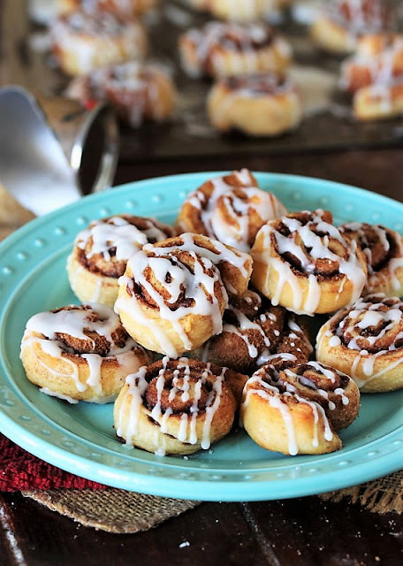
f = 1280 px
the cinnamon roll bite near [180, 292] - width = 5 centimeters.
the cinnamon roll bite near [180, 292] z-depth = 49 centimeters.
